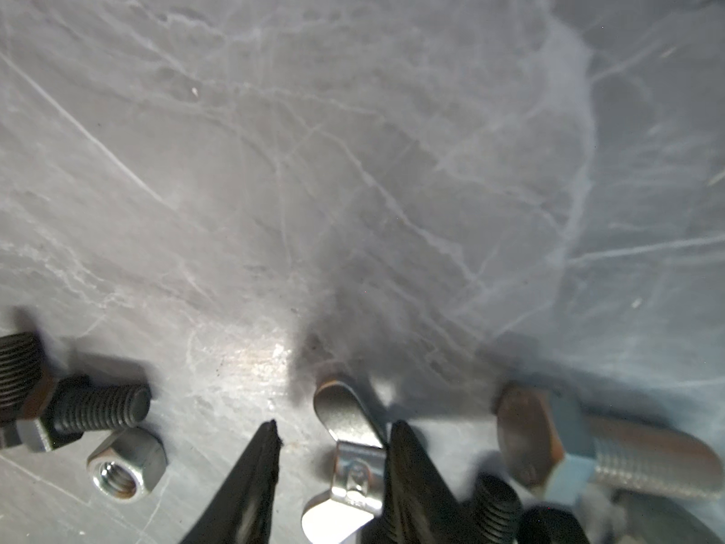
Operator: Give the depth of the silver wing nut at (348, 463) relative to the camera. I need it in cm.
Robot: Roughly 9.2 centimetres from the viewpoint.
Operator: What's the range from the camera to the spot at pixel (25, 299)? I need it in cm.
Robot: That's 9.9 centimetres.
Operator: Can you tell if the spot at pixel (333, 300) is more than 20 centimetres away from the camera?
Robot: no
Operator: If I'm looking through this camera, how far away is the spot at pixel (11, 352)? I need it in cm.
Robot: Approximately 9.5 centimetres.
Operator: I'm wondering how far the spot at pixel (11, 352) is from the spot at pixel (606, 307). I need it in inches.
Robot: roughly 7.4 inches
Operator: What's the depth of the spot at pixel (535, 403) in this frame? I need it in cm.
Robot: About 8.4 centimetres from the camera.
